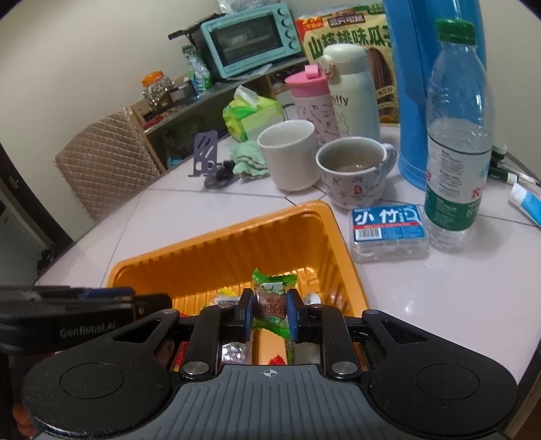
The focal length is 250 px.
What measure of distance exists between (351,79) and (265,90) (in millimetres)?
893

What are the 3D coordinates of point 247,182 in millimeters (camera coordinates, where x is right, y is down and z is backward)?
(-41, -89, -435)

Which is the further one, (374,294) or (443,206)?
(374,294)

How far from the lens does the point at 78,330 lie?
9.0 cm

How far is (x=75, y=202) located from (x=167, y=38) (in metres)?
1.03

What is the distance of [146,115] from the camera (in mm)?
974

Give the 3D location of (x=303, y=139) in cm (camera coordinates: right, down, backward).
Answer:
(4.3, -12.2, -30.9)

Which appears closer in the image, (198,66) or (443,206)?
(443,206)

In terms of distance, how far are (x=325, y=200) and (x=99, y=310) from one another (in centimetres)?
30.3

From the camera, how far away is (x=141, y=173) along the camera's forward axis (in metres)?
1.05

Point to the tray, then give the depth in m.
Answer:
(216, 249), 0.263 m

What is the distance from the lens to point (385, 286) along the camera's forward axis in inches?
9.24

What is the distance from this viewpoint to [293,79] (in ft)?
1.20

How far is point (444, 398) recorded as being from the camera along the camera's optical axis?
3.8cm

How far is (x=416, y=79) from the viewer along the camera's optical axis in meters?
0.18

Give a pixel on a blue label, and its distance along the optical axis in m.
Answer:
[388,233], 0.238 m

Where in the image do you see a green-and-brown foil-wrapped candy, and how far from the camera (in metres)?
[273,298], 0.141 metres

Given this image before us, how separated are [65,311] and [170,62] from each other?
1355 mm

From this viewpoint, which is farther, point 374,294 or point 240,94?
point 240,94

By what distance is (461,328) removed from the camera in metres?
0.17
